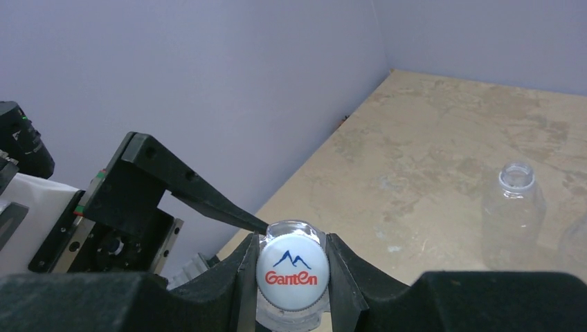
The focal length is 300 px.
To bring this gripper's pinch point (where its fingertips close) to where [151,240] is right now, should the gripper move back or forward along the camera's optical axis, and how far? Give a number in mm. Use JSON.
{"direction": "forward", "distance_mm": 88}

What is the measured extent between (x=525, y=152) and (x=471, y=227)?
0.183 metres

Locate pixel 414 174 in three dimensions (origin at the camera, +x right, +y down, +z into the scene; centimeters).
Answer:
(23.7, 1.1, 61.0)

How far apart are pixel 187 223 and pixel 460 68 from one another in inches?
28.78

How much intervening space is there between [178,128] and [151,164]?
0.423 meters

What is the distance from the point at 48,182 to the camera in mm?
171

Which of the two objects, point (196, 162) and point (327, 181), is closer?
point (196, 162)

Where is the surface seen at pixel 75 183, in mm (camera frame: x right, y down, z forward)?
(-385, 25, 513)

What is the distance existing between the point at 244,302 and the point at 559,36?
70.3 centimetres

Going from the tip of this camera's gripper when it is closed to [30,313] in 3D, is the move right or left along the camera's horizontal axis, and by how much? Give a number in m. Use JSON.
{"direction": "left", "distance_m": 0.025}

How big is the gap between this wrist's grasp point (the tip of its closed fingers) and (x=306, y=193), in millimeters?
560

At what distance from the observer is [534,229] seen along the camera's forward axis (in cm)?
34.3

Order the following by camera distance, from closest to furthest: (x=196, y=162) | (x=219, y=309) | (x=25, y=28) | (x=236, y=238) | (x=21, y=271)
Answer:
(x=219, y=309) < (x=21, y=271) < (x=25, y=28) < (x=196, y=162) < (x=236, y=238)

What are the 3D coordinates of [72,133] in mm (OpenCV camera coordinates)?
(-371, -58, 487)

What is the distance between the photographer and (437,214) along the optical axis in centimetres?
53.6

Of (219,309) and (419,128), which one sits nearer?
(219,309)

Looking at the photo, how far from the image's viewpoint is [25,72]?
429mm

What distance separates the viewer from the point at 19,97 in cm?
43.5

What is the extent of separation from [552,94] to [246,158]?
647mm

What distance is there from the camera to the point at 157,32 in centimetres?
50.6

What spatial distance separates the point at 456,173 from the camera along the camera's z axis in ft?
1.875

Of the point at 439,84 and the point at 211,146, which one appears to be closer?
the point at 211,146

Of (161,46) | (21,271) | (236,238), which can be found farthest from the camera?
(236,238)

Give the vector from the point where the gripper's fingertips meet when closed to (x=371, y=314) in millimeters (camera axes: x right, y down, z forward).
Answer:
(17, -7, -87)

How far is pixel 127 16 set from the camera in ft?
1.555

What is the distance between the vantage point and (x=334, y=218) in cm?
62.7

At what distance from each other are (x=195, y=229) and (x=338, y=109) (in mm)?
473
